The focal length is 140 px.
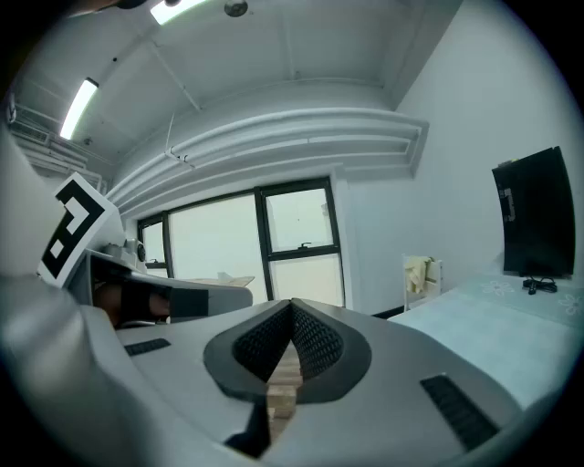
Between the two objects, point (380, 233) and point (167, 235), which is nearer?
point (380, 233)

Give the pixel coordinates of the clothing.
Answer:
(418, 272)

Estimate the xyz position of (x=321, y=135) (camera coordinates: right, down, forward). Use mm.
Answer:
(292, -920, 1144)

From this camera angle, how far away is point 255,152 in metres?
1.33

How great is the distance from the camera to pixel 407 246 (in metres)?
1.28

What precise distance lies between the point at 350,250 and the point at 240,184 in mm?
1427

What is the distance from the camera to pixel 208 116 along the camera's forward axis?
795 mm

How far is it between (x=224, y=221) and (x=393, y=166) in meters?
2.27

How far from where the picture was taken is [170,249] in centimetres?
179.6

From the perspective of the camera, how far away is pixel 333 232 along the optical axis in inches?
63.38

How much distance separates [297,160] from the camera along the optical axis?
4.653ft

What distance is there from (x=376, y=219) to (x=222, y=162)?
1827mm

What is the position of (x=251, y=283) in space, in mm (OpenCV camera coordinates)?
(-508, 662, 1668)

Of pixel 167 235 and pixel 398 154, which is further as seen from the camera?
pixel 167 235

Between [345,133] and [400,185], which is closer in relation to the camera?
[345,133]

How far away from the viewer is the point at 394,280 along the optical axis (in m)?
1.28

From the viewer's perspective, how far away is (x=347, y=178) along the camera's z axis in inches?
55.03

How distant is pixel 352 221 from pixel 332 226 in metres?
0.33
